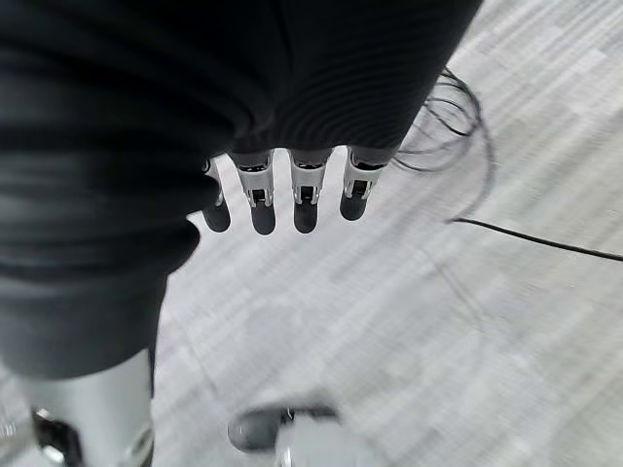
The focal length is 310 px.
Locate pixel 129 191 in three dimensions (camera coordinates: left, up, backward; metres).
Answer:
(0.025, 0.009, -0.047)

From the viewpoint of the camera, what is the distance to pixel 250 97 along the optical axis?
2.46 inches

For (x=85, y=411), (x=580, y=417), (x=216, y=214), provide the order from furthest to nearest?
(x=580, y=417) > (x=216, y=214) > (x=85, y=411)

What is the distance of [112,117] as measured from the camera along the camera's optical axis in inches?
1.68

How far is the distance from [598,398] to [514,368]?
0.131 meters

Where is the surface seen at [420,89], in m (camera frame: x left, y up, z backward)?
(-0.033, 0.043, -0.083)

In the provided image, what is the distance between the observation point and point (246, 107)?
0.064 meters

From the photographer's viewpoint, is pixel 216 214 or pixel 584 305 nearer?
pixel 216 214

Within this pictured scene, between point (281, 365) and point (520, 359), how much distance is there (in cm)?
42.9

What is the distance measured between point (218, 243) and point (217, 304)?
5.41 inches

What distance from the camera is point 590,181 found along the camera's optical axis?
561mm

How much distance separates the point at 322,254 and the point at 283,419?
31.2 cm

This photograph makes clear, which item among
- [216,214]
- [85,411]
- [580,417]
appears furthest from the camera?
[580,417]

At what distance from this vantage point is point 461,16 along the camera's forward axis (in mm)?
62

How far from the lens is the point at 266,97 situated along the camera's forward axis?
66mm

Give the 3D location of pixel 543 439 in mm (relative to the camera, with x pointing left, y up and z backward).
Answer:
(-413, -318, -509)

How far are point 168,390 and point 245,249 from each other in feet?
1.105

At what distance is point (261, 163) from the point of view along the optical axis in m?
0.136

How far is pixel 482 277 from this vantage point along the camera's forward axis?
578 millimetres

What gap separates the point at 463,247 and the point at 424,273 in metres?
0.090

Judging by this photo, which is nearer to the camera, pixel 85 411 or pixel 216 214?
pixel 85 411

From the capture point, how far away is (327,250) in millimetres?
644

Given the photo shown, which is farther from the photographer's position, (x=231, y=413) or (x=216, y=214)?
(x=231, y=413)
